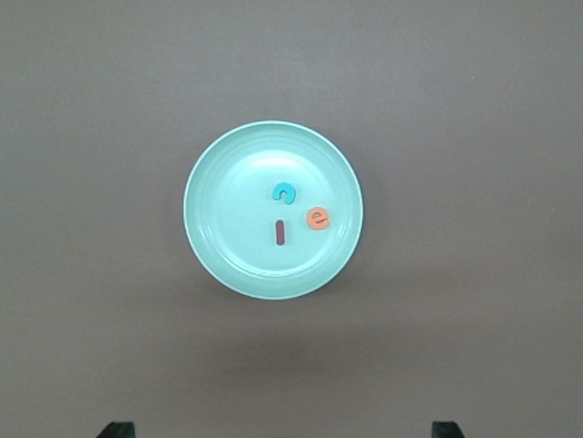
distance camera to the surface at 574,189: 57 cm
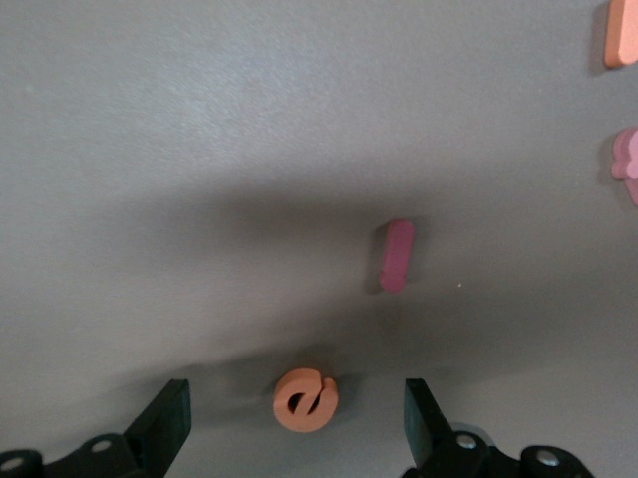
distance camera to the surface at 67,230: 14 cm
